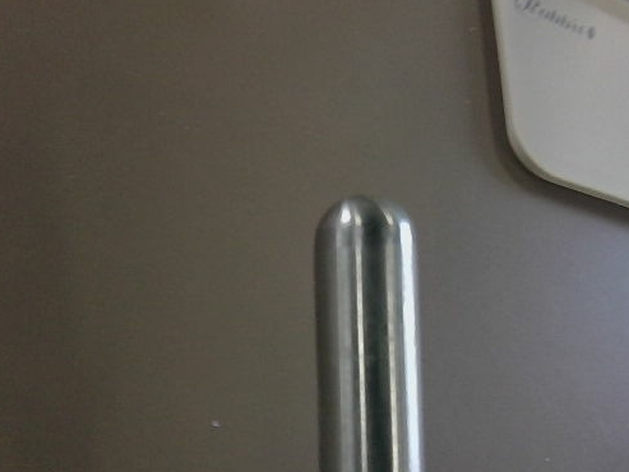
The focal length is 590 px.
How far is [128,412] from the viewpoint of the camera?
0.25 meters

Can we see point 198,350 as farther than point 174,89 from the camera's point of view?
No

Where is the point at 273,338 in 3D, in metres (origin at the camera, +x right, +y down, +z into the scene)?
(-0.020, 0.049, 0.282)

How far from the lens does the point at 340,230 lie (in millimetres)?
110

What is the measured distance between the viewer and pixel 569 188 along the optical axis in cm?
39.4

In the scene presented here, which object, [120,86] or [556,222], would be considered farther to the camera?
[556,222]

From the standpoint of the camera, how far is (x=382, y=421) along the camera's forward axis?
0.328 feet

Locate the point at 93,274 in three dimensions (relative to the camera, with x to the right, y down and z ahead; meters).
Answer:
(-0.096, 0.017, 0.260)

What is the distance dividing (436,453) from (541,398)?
79 millimetres

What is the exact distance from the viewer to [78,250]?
0.855ft

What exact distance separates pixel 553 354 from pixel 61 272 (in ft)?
0.89

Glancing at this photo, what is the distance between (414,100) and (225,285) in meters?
0.17

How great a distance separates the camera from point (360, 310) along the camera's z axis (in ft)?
0.34

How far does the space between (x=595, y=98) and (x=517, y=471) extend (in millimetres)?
272

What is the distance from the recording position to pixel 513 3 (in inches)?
16.73

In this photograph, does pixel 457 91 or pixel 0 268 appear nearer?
pixel 0 268

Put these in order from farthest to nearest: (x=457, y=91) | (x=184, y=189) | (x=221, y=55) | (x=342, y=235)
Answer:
(x=457, y=91)
(x=221, y=55)
(x=184, y=189)
(x=342, y=235)

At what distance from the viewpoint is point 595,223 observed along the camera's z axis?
1.290ft

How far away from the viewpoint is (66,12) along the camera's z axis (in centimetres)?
29.2

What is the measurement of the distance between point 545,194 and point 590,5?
0.18 m

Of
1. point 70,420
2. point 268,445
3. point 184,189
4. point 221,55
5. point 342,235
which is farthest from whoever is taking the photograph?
point 221,55

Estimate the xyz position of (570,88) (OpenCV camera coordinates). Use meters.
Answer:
(0.182, -0.104, 0.422)

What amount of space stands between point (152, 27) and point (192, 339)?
160 mm
